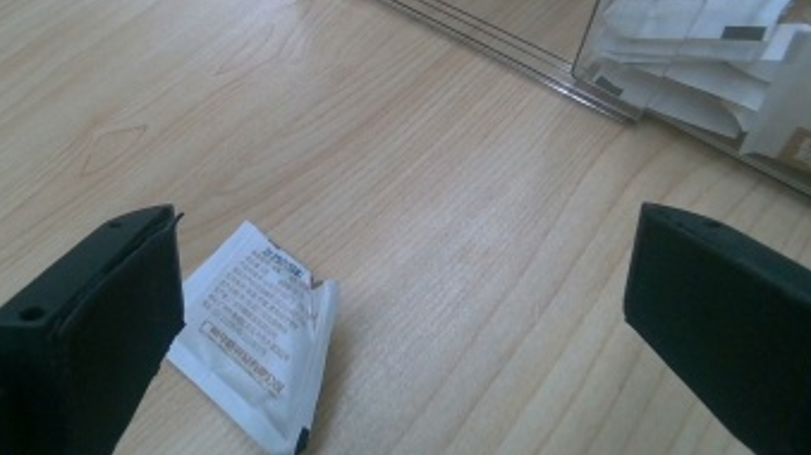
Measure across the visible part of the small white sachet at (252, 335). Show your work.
Real size ≈ 5.5 cm
Edges: (233, 419), (274, 242)
Size in pixels = √((274 − 233)² + (419 − 242)²) = 182 px
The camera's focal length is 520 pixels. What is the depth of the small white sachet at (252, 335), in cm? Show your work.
Depth = focal length × real size / size in pixels = 520 × 5.5 / 182 = 15.7 cm
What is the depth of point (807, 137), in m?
0.15
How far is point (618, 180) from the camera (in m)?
0.18
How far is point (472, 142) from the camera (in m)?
0.19
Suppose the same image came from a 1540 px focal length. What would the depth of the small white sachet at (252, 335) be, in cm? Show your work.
Depth = focal length × real size / size in pixels = 1540 × 5.5 / 182 = 46.5 cm
